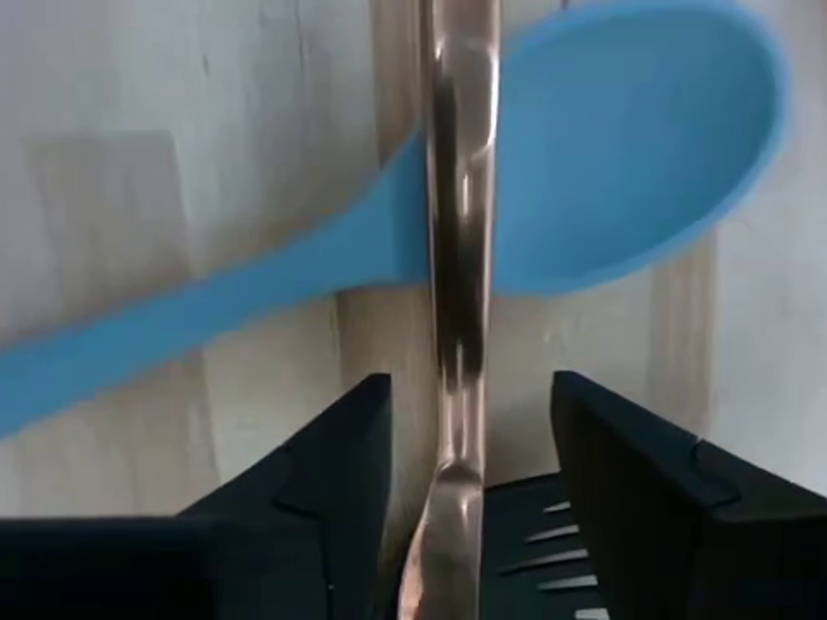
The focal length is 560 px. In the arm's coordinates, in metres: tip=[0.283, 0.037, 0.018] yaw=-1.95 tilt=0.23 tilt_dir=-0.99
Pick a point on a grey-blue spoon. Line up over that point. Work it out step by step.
Grey-blue spoon: pixel (605, 157)
Going straight down, the gripper lands at: (468, 376)
Error right in the picture ~ 0.029 m
Error up in the picture ~ 0.047 m
Picture right, in the arm's axes = (cos(yaw), sin(yaw)) = (cos(-1.95), sin(-1.95)) = (-0.370, -0.929)
Picture up, in the arm's axes = (-sin(yaw), cos(yaw)) = (0.929, -0.370)
Move = error right * picture right + error up * picture up = 0.029 * (-0.370, -0.929) + 0.047 * (0.929, -0.370) = (0.033, -0.044) m
Target = tip + move = (0.283, 0.037) + (0.033, -0.044) = (0.316, -0.007) m
Distance to move = sqrt(0.033**2 + (-0.044)**2) = 0.055 m
Lined up to begin with (within 0.02 m)? 0.055 >= 0.02, so no
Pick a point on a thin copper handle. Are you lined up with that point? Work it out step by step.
Thin copper handle: pixel (459, 259)
Going straight down, the gripper lands at: (468, 376)
Error right in the picture ~ -0.003 m
Error up in the picture ~ 0.027 m
Picture right, in the arm's axes = (cos(yaw), sin(yaw)) = (cos(-1.95), sin(-1.95)) = (-0.370, -0.929)
Picture up, in the arm's axes = (-sin(yaw), cos(yaw)) = (0.929, -0.370)
Move = error right * picture right + error up * picture up = -0.003 * (-0.370, -0.929) + 0.027 * (0.929, -0.370) = (0.026, -0.007) m
Target = tip + move = (0.283, 0.037) + (0.026, -0.007) = (0.309, 0.030) m
Distance to move = sqrt(0.026**2 + (-0.007)**2) = 0.027 m
Lined up (within 0.02 m)? 0.027 >= 0.02, so no
